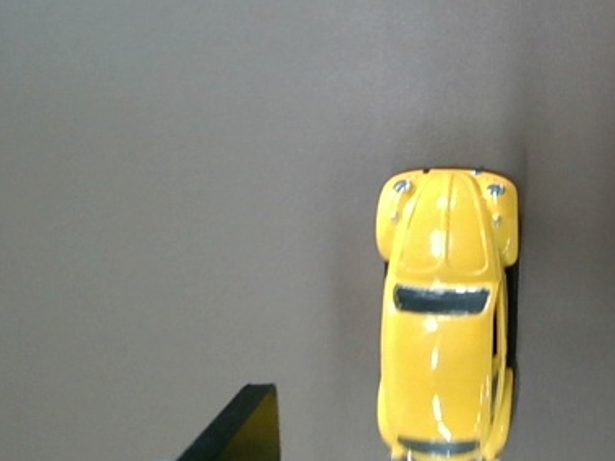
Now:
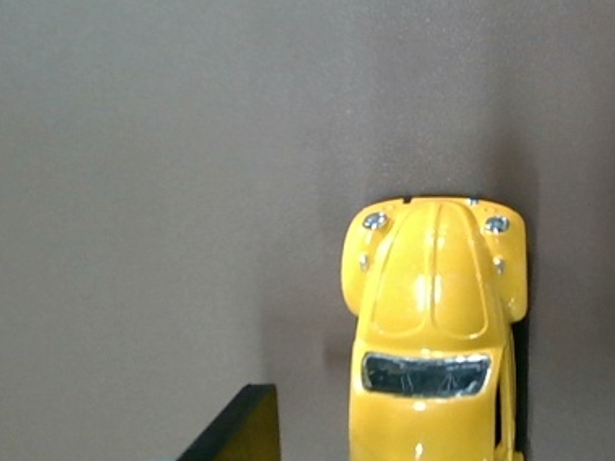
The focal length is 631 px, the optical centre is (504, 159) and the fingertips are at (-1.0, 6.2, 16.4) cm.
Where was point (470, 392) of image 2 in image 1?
[474, 313]
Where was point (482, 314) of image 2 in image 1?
[484, 257]
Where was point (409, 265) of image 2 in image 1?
[429, 220]
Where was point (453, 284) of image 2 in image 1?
[462, 235]
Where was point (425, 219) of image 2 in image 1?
[441, 186]
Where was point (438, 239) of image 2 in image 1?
[451, 201]
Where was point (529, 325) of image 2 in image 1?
[519, 271]
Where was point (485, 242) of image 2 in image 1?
[487, 203]
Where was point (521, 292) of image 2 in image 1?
[513, 242]
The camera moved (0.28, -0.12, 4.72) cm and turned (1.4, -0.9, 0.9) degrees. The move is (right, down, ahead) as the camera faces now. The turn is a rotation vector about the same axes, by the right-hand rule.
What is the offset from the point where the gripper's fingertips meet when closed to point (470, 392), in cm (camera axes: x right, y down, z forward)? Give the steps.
In image 1: (474, 313)
Lens distortion: small
Corrected for the turn = (474, 313) rotated by (-1.4, 0.9, -0.9) degrees = (486, 330)
Parallax in y = 330 − 392 = -62 px
Pixels from centre = 330 − 159 = 171 px
Depth = (focal length × move down − pixels from centre × move ahead) / parallax = (631 × (-0.12) − 171 × 4.72) / (-62) = (-75.72 − 807.12) / (-62) = -882.84 / (-62) = 14.2 cm
Right of the camera = (x − centre x) × depth / focal length = (470 − 504) × 14.2 / 631 = -0.8 cm
Down from the camera = (y − centre y) × depth / focal length = (392 − 159) × 14.2 / 631 = 5.2 cm
From the fingertips = (right, down, depth) − fingertips = (-0.8, 5.2, 14.2) − (-1.0, 6.2, 16.4) = (0.2, -1.0, -2.2) cm
Between the fingers? maybe
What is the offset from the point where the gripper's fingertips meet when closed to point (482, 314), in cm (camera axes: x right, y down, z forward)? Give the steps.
In image 1: (484, 257)
Lens distortion: small
Corrected for the turn = (484, 257) rotated by (-1.4, 0.9, -0.9) degrees = (496, 273)
Parallax in y = 273 − 314 = -41 px
Pixels from centre = 273 − 159 = 114 px
Depth = (focal length × move down − pixels from centre × move ahead) / parallax = (631 × (-0.12) − 114 × 4.72) / (-41) = (-75.72 − 538.08) / (-41) = -613.8 / (-41) = 15.0 cm
Right of the camera = (x − centre x) × depth / focal length = (482 − 504) × 15.0 / 631 = -0.5 cm
Down from the camera = (y − centre y) × depth / focal length = (314 − 159) × 15.0 / 631 = 3.7 cm
From the fingertips = (right, down, depth) − fingertips = (-0.5, 3.7, 15.0) − (-1.0, 6.2, 16.4) = (0.5, -2.5, -1.4) cm
Between the fingers? no
